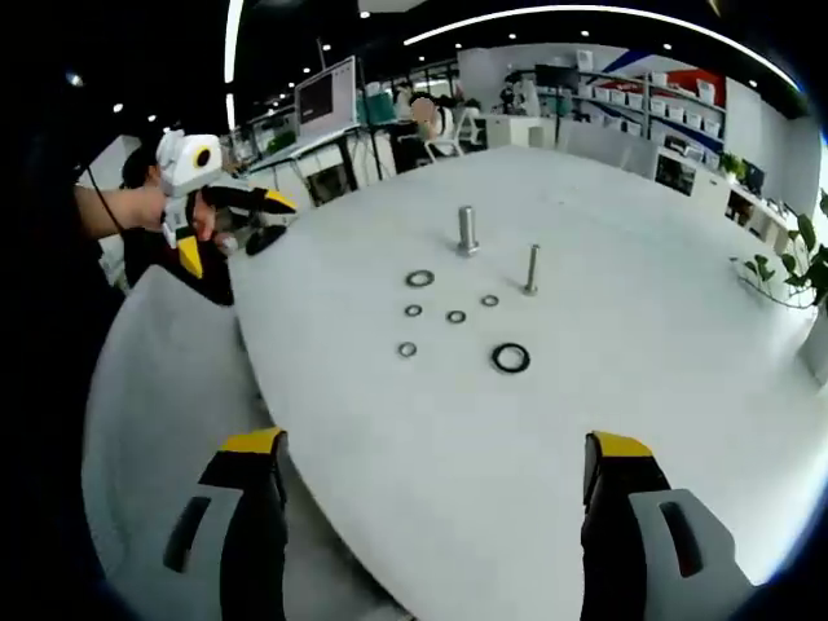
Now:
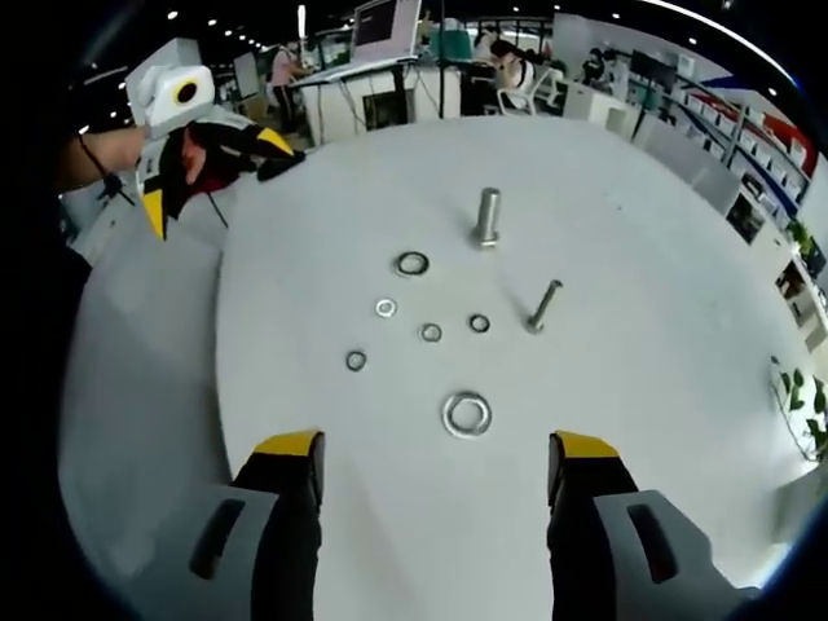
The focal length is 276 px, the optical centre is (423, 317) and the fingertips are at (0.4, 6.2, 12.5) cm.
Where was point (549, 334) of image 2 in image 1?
[544, 291]
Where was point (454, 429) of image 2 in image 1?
[504, 370]
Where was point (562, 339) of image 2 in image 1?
[554, 292]
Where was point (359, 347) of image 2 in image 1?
[405, 341]
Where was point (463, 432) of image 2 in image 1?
[512, 371]
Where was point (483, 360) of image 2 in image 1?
[504, 321]
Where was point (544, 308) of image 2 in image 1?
[532, 270]
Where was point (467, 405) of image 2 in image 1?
[508, 352]
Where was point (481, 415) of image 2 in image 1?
[521, 357]
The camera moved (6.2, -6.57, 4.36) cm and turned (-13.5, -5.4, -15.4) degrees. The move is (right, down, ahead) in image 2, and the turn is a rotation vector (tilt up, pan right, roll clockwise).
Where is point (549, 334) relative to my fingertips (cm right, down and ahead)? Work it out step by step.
In image 1: (544, 291)
Lens distortion: small
With the camera's turn undone = (544, 291) rotated by (13.5, 5.4, 15.4) degrees = (594, 261)
Parallax in y = 261 - 334 = -73 px
Pixels from centre = 261 - 317 = -56 px
Depth = (focal length * move down - pixels from centre * move ahead) / parallax = (276 * (-6.57) - (-56) * 4.36) / (-73) = (-1813.32 - (-244.16)) / (-73) = -1569.16 / (-73) = 21.5 cm
Right of the camera ≈ 10.6 cm
Down from the camera ≈ 1.4 cm
Offset = (right, down, depth) - fingertips = (10.6, 1.4, 21.5) - (0.4, 6.2, 12.5) = (10.2, -4.8, 9.0) cm
Would the fingertips close on that exact spot? no
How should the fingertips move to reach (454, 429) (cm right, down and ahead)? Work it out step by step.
In image 1: (504, 370)
Lens distortion: small
With the camera's turn undone = (504, 370) rotated by (13.5, 5.4, 15.4) degrees = (522, 329)
Parallax in y = 329 - 429 = -100 px
Pixels from centre = 329 - 317 = 12 px
Depth = (focal length * move down - pixels from centre * move ahead) / parallax = (276 * (-6.57) - 12 * 4.36) / (-100) = (-1813.32 - 52.32) / (-100) = -1865.64 / (-100) = 18.7 cm
Right of the camera ≈ 2.2 cm
Down from the camera ≈ 8.1 cm
Offset = (right, down, depth) - fingertips = (2.2, 8.1, 18.7) - (0.4, 6.2, 12.5) = (1.8, 1.9, 6.2) cm
Would the fingertips close on that exact spot? no
